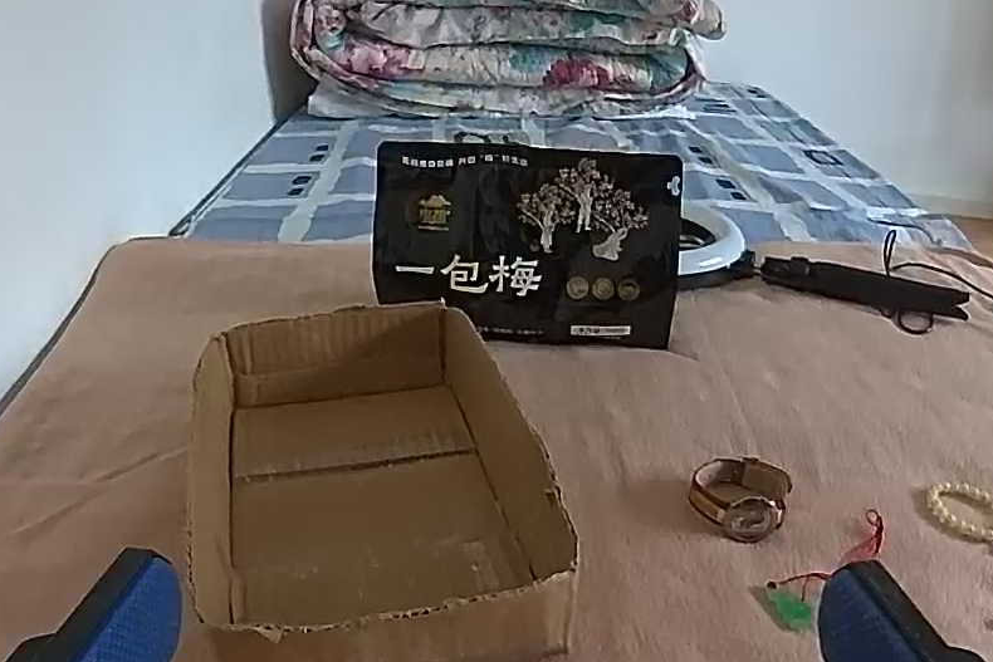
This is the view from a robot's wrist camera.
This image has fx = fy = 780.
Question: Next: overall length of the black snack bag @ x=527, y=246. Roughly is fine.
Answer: 24 centimeters

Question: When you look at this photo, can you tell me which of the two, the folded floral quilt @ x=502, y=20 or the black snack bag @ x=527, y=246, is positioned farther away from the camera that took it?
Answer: the folded floral quilt

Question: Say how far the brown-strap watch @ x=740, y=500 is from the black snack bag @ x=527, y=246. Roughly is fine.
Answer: 26 centimeters

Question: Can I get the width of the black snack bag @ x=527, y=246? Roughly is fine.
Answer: 15 centimeters

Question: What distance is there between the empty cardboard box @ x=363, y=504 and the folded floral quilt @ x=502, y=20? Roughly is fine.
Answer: 103 centimeters

